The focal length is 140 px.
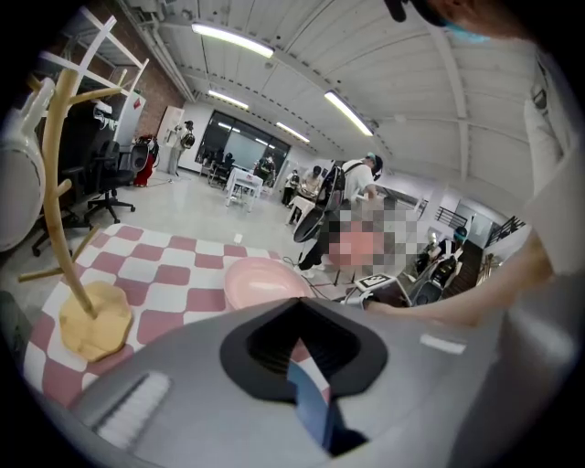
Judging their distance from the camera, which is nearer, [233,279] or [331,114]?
[233,279]

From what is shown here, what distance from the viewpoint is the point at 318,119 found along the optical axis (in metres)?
2.985

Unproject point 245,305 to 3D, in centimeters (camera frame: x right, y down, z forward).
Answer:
(-11.9, 17.6, 29.9)

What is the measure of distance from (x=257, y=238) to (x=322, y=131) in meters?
3.745

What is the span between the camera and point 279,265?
0.481 meters

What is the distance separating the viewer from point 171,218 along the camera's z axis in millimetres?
1448

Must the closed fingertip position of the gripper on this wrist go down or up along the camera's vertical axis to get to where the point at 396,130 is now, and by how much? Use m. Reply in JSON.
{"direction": "up", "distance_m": 2.092}

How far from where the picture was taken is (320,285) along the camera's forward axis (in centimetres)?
163.4

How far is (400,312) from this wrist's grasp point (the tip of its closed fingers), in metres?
0.168

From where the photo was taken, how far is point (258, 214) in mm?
3041

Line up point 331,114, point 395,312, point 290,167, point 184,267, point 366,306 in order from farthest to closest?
point 290,167, point 331,114, point 184,267, point 366,306, point 395,312

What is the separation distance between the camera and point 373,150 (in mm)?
3168

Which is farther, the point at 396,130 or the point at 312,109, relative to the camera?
the point at 312,109

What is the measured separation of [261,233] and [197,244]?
1879mm

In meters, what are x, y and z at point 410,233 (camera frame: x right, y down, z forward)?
(2.433, 0.011, 2.393)

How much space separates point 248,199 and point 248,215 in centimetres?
125.5

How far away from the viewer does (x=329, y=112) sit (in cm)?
252.6

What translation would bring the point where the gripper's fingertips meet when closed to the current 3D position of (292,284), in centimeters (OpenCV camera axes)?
(-1.4, 12.0, 33.4)

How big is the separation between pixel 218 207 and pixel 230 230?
2.846 ft

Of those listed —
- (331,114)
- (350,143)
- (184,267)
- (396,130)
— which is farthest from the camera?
(350,143)

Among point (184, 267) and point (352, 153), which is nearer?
point (184, 267)

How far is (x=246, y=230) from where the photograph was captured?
209.5 cm

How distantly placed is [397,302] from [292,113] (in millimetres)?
4586

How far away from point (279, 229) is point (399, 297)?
2619 millimetres

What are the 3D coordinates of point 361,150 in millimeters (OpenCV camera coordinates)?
(1994, -2479, 3530)

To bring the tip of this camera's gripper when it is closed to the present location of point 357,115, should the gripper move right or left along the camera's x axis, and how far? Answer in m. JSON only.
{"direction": "right", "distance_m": 1.049}

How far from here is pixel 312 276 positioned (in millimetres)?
1712
